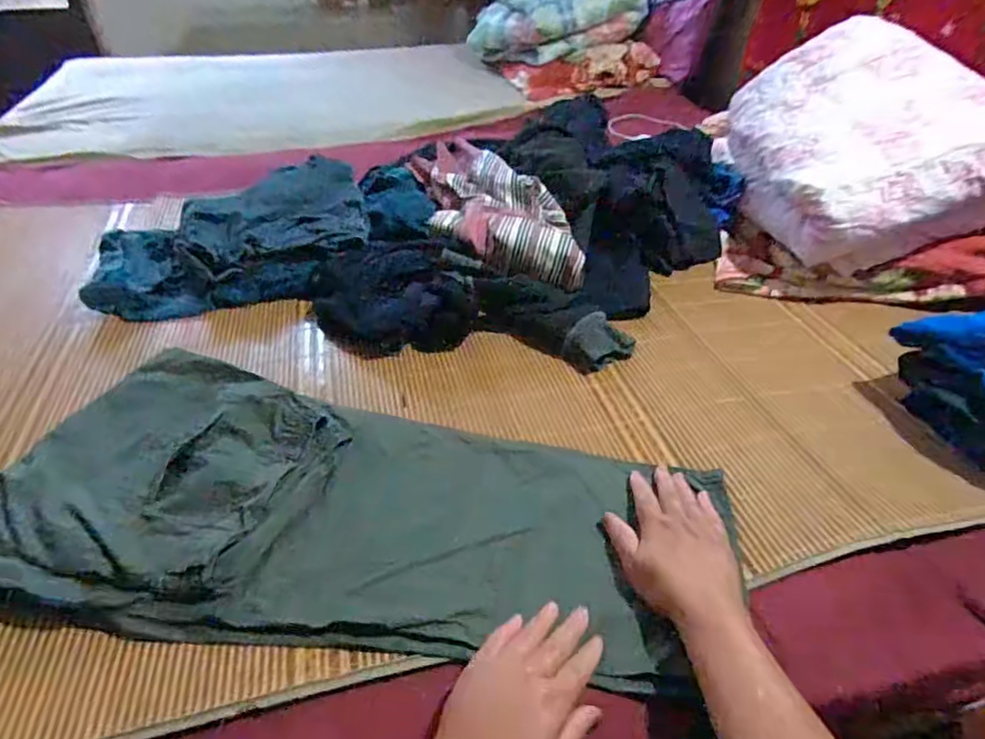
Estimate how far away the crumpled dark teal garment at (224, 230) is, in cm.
88.7
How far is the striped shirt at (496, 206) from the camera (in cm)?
90.2
